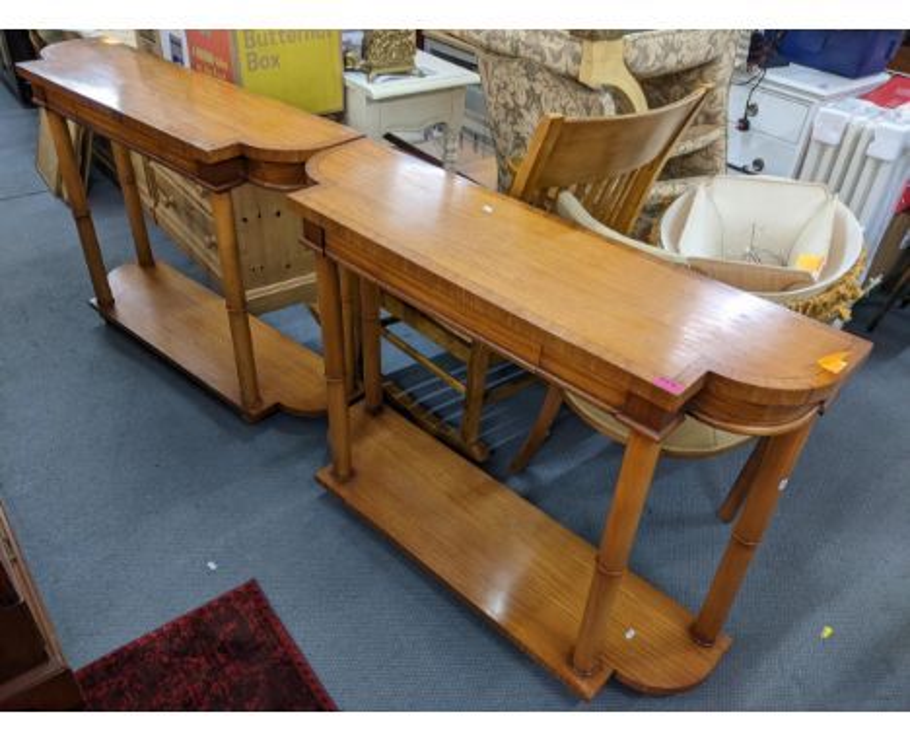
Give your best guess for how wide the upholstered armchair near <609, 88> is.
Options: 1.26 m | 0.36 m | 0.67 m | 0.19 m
0.67 m
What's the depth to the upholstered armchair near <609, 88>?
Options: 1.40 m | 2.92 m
2.92 m
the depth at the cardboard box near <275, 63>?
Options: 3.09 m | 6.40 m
3.09 m
